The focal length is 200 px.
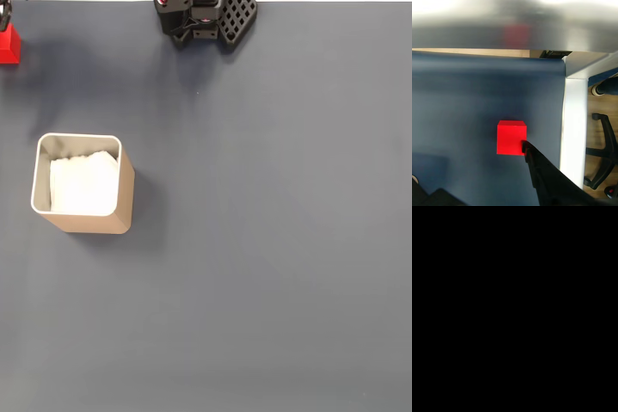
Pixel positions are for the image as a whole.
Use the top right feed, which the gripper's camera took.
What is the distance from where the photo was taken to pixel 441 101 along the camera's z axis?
0.616ft

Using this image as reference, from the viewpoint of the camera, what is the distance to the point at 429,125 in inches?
7.23

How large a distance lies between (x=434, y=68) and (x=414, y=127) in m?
0.065

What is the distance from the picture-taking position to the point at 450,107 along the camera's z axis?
19.0 centimetres

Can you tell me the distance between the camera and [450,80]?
0.190 meters

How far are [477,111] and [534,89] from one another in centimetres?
6.3

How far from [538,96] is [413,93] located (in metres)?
0.131

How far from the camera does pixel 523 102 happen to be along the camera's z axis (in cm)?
20.2

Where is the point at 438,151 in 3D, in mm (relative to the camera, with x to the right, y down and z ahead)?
(-77, 51, 184)

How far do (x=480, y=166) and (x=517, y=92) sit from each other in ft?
0.282

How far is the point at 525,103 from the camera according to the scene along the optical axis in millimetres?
203

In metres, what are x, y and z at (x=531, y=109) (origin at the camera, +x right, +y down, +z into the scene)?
(0.017, 0.007, 0.204)

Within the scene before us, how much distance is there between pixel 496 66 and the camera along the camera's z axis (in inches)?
7.69

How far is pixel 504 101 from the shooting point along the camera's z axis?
0.654 ft
